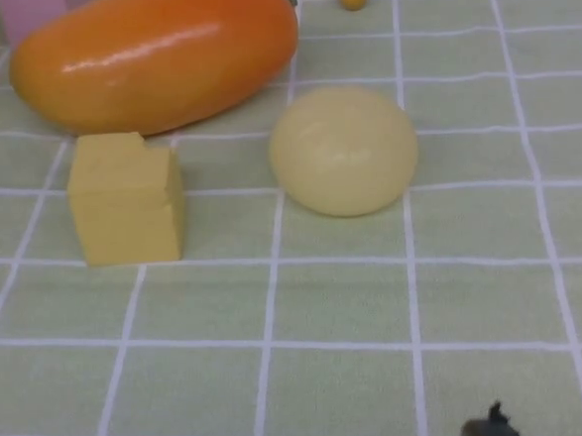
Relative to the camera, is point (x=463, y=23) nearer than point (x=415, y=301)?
no
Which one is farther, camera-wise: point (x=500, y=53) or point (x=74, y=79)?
point (x=500, y=53)
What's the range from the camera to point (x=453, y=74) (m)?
0.411 metres
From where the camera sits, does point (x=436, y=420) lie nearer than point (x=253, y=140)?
yes
